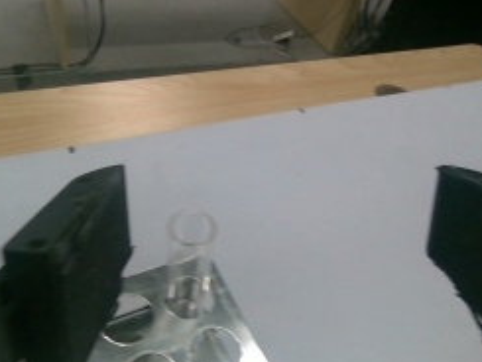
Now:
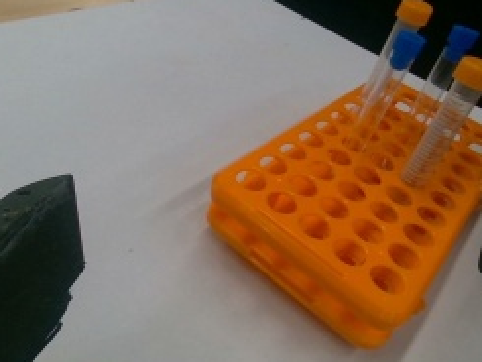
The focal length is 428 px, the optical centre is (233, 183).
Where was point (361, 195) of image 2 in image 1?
out of view
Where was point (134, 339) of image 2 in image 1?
out of view
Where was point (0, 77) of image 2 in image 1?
[351, 173]
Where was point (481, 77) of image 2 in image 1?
out of view
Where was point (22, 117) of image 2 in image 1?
[382, 230]
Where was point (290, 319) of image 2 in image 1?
out of view
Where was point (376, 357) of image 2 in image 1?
out of view
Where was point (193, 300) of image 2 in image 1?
out of view
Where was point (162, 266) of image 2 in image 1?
out of view
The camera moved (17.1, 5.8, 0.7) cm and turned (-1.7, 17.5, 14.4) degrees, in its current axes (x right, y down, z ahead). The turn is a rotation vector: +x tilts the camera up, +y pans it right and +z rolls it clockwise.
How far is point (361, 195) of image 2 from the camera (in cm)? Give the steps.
In image 1: out of view, so can't triangulate
Estimated depth ≈ 26.1 cm
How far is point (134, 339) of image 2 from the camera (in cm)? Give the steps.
In image 1: out of view, so can't triangulate
Estimated depth ≈ 21.3 cm
